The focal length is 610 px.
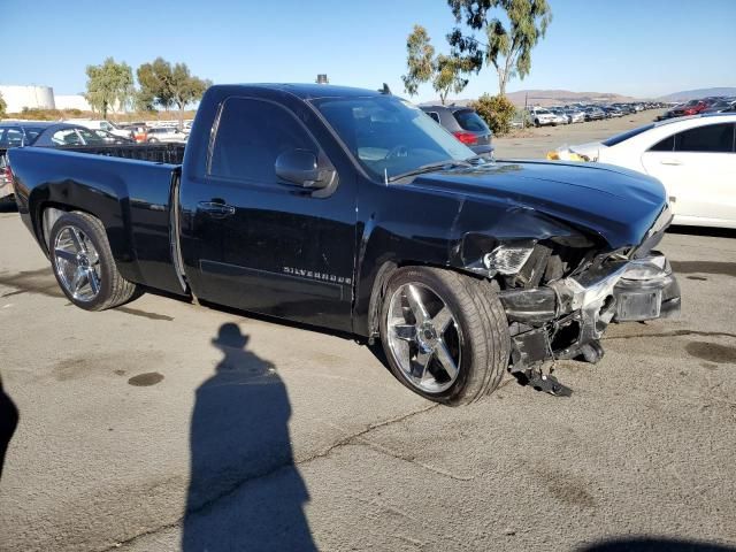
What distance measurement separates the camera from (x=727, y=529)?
8.03 ft

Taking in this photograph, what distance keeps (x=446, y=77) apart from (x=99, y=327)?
4191 cm

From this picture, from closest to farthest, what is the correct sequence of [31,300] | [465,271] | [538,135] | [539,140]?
[465,271] → [31,300] → [539,140] → [538,135]

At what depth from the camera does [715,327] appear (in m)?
4.73

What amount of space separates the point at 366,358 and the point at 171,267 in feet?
5.38

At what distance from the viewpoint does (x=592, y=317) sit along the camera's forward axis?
3.54 metres

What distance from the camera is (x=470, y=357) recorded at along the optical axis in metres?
3.34

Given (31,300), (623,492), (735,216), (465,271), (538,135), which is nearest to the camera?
(623,492)

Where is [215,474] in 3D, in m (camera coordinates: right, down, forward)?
(-0.74, 0.96, 2.96)

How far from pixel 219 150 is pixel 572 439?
2981mm

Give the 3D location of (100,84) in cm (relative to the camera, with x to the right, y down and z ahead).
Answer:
(-3035, -2173, 6925)

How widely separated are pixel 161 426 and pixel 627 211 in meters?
2.88

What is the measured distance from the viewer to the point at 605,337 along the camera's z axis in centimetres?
457

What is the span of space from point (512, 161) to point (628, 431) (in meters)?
2.26

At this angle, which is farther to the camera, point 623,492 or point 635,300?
point 635,300

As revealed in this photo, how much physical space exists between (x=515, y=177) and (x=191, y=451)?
2463mm

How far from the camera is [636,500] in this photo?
2.66m

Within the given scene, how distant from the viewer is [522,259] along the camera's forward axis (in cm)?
333

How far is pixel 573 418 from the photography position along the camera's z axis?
340 cm

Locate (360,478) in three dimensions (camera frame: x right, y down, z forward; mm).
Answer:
(-35, 962, 2891)

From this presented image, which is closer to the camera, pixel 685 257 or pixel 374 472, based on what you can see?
pixel 374 472

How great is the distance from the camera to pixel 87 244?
17.5 feet
